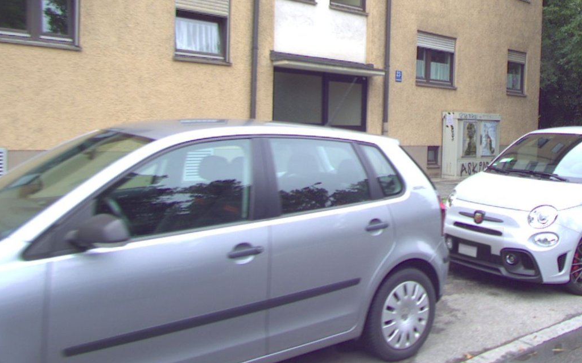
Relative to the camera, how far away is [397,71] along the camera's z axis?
12797 mm

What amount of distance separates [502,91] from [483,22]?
80.4 inches

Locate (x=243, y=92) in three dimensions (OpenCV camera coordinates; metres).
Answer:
(-0.85, -1.58, 10.55)

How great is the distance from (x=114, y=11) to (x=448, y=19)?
8216 millimetres

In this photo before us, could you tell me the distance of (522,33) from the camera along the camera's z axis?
51.4 feet

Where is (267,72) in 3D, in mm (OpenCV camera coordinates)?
(-433, -1999, 10783)

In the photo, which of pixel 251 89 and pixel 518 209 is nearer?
pixel 518 209

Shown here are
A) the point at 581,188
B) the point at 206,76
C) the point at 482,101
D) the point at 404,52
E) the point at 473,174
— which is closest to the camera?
the point at 581,188

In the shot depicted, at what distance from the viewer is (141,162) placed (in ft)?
8.98

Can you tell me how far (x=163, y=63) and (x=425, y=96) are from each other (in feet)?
21.6

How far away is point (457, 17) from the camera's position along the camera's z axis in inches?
547

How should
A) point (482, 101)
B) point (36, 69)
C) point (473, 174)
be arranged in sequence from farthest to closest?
point (482, 101)
point (36, 69)
point (473, 174)

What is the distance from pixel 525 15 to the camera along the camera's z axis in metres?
15.7

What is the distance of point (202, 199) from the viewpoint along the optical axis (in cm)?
400

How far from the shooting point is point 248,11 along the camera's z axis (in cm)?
1041

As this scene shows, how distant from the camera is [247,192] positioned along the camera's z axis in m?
4.47

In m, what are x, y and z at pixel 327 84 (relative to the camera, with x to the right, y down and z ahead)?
(0.78, -1.96, 11.74)

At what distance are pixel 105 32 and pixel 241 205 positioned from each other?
223 inches

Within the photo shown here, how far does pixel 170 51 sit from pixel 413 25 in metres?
6.08

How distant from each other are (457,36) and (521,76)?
135 inches

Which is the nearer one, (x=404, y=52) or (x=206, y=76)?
(x=206, y=76)

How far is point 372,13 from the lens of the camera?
12186mm

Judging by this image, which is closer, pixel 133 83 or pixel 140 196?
pixel 140 196
